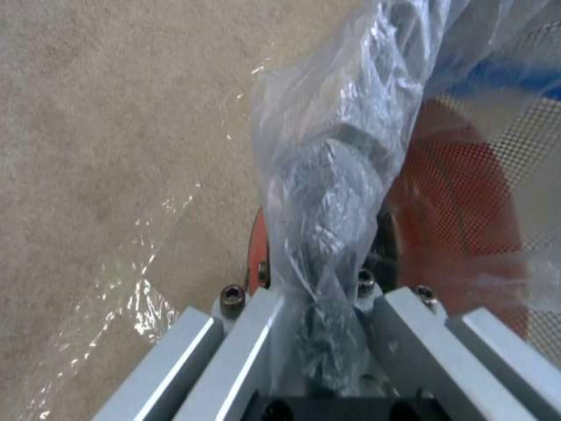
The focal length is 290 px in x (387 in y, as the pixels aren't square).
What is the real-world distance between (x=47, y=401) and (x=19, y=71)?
336 mm

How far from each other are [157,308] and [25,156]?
22.9 cm

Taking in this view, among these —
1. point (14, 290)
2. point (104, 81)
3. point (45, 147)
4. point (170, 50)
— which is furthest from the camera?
point (170, 50)

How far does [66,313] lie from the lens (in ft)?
1.112

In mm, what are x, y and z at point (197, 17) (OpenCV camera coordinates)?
(-148, -264, 517)

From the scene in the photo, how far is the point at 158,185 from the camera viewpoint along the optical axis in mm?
411

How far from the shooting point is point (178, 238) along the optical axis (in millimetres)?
401

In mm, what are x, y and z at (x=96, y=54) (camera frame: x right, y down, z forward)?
(-283, -181, 438)

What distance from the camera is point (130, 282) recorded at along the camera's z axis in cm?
36.8

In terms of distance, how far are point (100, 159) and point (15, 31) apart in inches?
7.72

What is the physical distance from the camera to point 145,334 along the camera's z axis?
1.181 ft

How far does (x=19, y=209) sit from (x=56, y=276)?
81 millimetres

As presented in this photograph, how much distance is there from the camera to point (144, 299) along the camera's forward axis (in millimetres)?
369

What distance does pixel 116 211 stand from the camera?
0.384m

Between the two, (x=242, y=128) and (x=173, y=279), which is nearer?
(x=173, y=279)

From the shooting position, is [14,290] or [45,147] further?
[45,147]

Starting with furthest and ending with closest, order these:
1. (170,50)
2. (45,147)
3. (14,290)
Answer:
(170,50) > (45,147) > (14,290)

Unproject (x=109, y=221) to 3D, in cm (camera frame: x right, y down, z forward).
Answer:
(-22.6, 1.1, 37.9)

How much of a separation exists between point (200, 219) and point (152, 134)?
0.400 ft

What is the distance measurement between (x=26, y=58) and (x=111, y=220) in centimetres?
22.5

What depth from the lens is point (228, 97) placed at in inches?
19.24

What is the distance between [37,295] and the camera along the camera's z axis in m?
0.334
